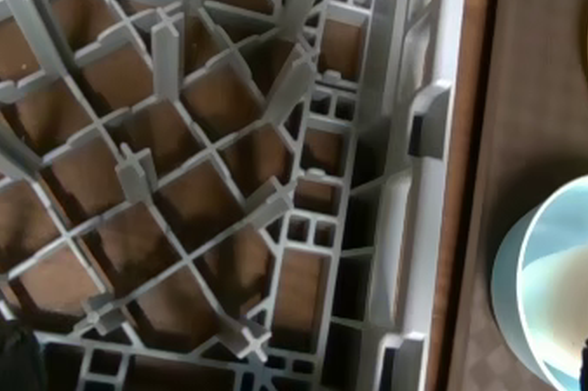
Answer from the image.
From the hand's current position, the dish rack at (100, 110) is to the left.
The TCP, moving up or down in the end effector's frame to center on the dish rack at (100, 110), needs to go 3.2 cm down.
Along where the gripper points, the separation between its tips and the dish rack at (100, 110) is 19.3 cm.
